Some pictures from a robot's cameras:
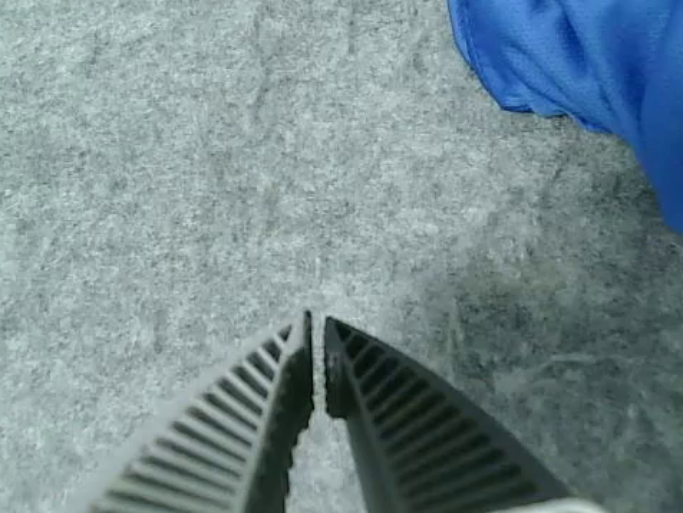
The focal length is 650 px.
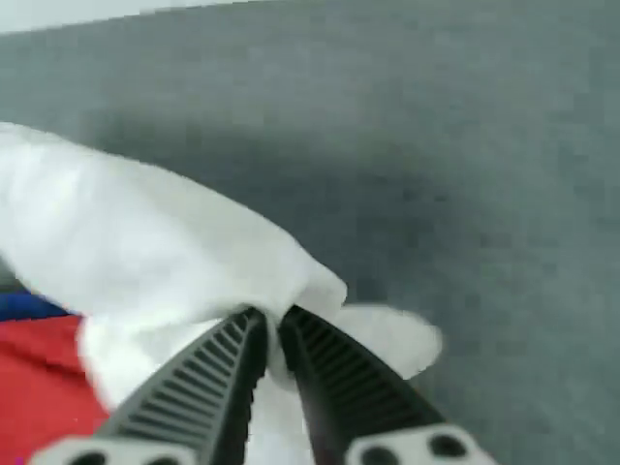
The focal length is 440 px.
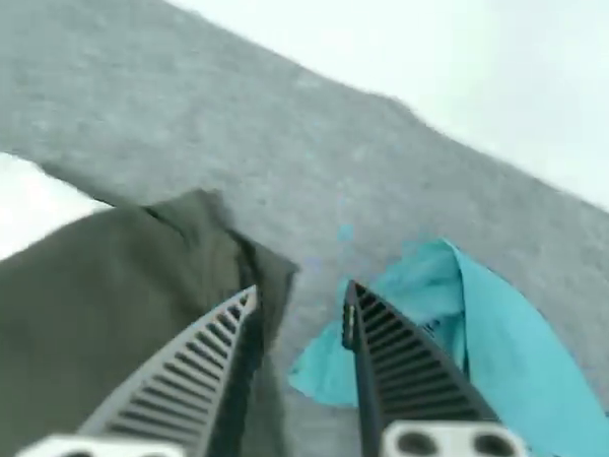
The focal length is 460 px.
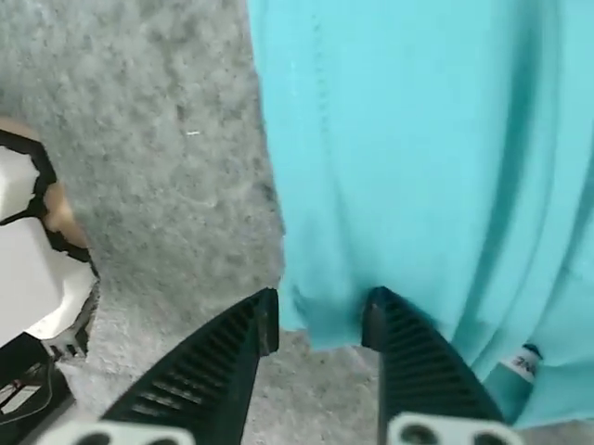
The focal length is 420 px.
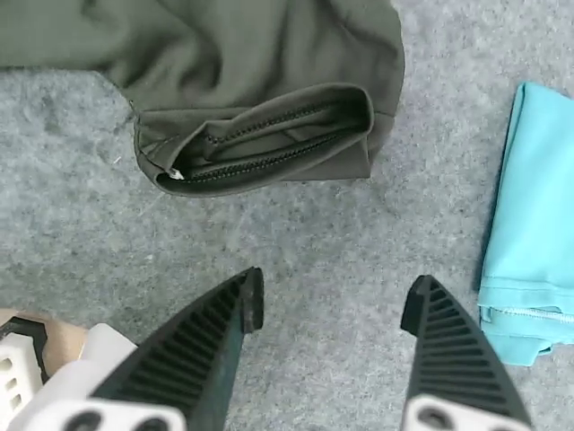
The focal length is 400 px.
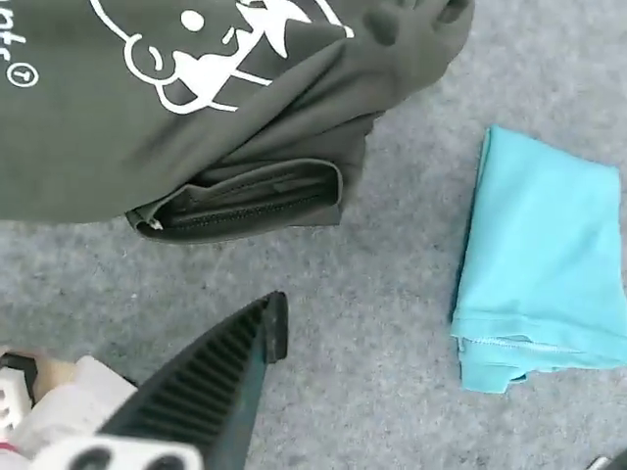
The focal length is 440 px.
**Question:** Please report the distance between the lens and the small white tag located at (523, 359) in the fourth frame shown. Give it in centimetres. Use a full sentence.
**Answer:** Seen from the camera, the small white tag located at (523, 359) in the fourth frame shown lies at a depth of 13.3 centimeters.

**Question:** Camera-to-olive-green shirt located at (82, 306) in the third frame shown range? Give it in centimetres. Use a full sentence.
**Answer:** From the look of it, the olive-green shirt located at (82, 306) in the third frame shown is 24.0 centimeters from the camera.

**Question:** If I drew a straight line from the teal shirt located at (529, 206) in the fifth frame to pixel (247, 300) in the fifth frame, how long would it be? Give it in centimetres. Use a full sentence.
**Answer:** A straight line from the teal shirt located at (529, 206) in the fifth frame to pixel (247, 300) in the fifth frame would be 21.7 centimeters long.

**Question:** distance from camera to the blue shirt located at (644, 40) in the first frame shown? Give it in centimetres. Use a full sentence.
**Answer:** The image puts the blue shirt located at (644, 40) in the first frame shown at a depth of 12.8 centimeters.

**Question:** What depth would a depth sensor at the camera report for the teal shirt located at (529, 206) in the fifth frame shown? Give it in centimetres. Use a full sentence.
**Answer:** The teal shirt located at (529, 206) in the fifth frame shown is at a depth of 25.9 centimeters.

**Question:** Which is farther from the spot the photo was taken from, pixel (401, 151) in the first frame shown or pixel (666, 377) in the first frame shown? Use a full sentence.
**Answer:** When pixel (401, 151) in the first frame shown and pixel (666, 377) in the first frame shown are compared by camera distance, the farther is pixel (401, 151) in the first frame shown.

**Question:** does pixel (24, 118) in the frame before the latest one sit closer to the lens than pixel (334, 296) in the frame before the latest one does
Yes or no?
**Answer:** yes

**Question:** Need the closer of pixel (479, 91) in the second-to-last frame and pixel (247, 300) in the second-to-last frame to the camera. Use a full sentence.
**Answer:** Of the two, pixel (479, 91) in the second-to-last frame and pixel (247, 300) in the second-to-last frame, the one nearest the camera is pixel (247, 300) in the second-to-last frame.

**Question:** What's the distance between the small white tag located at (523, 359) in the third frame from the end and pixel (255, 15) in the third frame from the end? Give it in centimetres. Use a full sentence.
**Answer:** The 3D distance between the small white tag located at (523, 359) in the third frame from the end and pixel (255, 15) in the third frame from the end comes to 13.1 centimeters.

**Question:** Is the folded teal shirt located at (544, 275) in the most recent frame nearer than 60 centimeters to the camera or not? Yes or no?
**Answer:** yes

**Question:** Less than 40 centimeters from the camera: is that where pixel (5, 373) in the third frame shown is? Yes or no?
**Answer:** yes

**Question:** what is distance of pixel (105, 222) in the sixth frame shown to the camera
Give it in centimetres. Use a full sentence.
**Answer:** Along the camera's viewing axis, pixel (105, 222) in the sixth frame shown is 23.2 centimeters out.

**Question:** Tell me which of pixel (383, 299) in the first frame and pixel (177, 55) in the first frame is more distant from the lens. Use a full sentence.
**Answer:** In terms of distance to the camera, between pixel (383, 299) in the first frame and pixel (177, 55) in the first frame the larger belongs to pixel (177, 55) in the first frame.

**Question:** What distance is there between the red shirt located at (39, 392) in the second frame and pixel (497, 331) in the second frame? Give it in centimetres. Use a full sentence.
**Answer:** The Euclidean distance from the red shirt located at (39, 392) in the second frame to pixel (497, 331) in the second frame measures 30.1 centimeters.

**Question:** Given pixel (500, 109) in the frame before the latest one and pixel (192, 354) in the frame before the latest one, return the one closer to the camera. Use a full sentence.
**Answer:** The nearer to the camera, of pixel (500, 109) in the frame before the latest one and pixel (192, 354) in the frame before the latest one, is pixel (192, 354) in the frame before the latest one.

